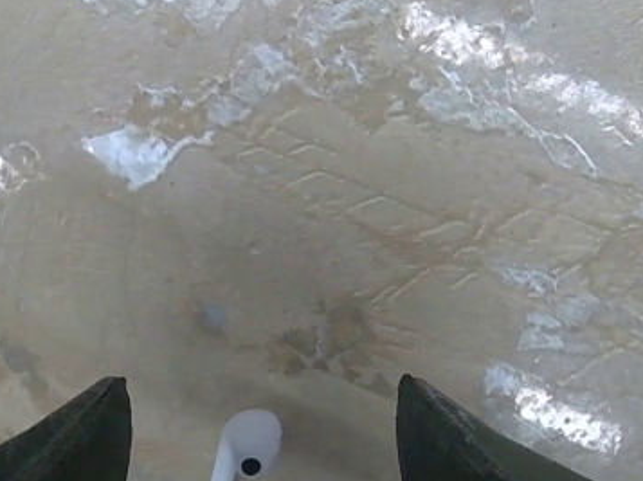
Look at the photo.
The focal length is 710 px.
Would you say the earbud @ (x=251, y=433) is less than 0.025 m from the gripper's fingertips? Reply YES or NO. NO.
